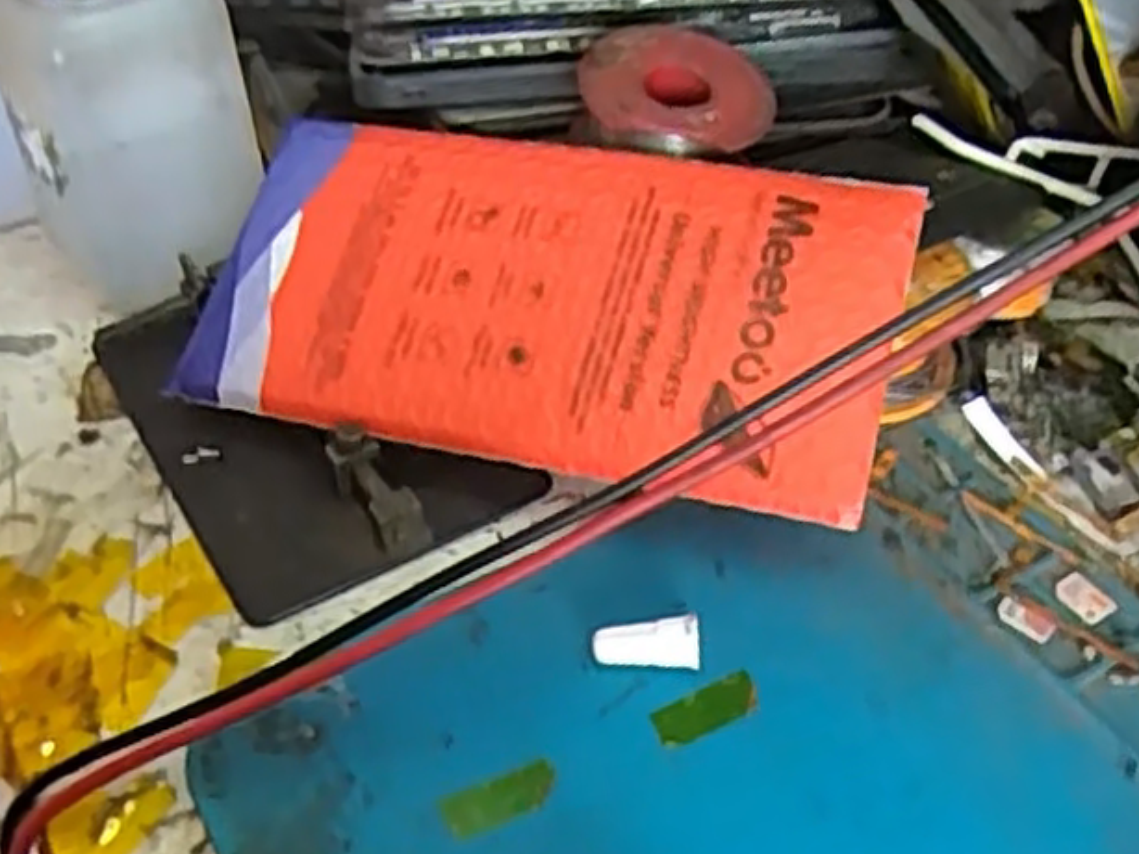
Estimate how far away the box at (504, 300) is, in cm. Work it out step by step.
Endpoints: (221, 266), (884, 383)
Physical size ≈ 16.4 cm
Size in pixels = √((884 - 221)² + (383 - 266)²) = 673 px
Focal length ≈ 1250 px
Depth = focal length · physical size / size in pixels = 1250 · 16.4 / 673 = 30.5 cm
